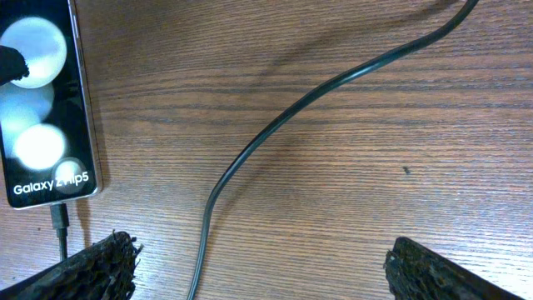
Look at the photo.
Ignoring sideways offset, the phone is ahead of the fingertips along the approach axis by 11.1 cm.
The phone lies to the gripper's left.
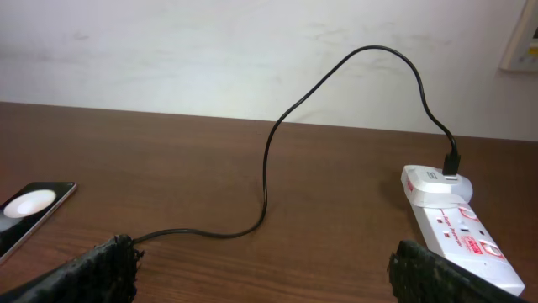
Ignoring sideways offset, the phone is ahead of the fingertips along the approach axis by 22.1 cm.
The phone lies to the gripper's left.
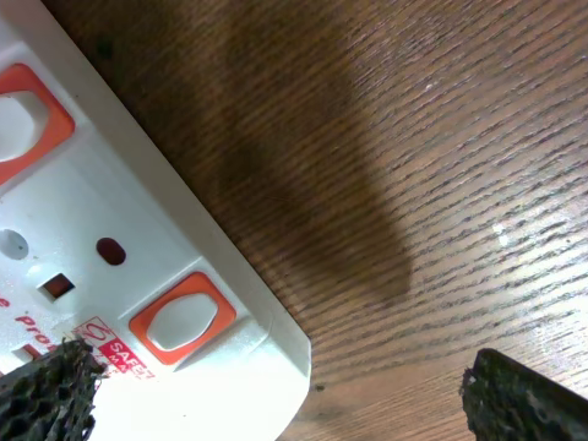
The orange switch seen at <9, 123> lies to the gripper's left.
